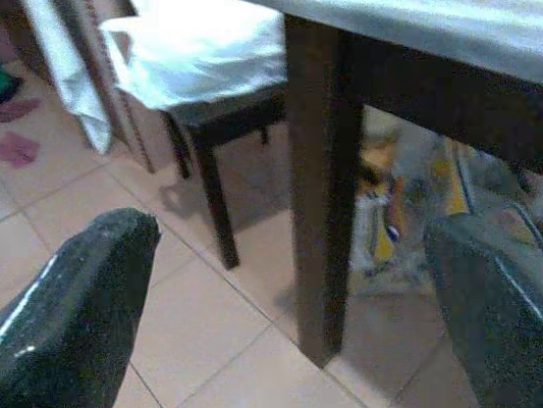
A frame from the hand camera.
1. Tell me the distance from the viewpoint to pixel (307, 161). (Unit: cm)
45.9 cm
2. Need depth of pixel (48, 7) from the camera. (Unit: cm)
103.4 cm
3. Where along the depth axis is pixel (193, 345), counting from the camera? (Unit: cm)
87.3 cm
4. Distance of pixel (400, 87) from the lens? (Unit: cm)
31.8 cm
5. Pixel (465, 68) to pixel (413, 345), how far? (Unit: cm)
68.8 cm
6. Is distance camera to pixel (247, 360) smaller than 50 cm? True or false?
False
